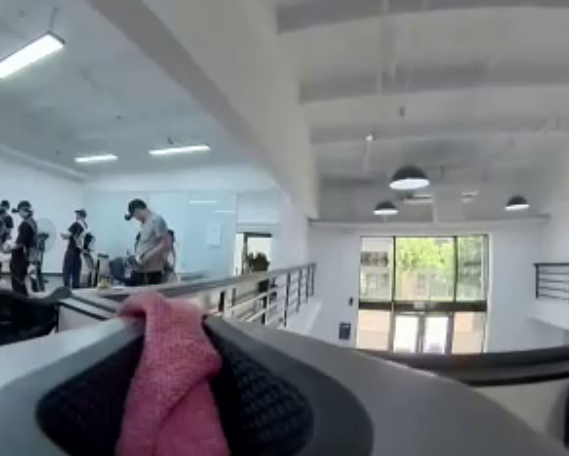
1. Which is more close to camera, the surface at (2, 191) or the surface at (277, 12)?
the surface at (277, 12)
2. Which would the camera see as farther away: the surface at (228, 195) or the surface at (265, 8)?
the surface at (228, 195)
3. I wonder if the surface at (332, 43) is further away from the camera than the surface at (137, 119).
no
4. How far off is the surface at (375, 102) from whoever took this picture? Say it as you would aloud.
four hundred sixty-three centimetres
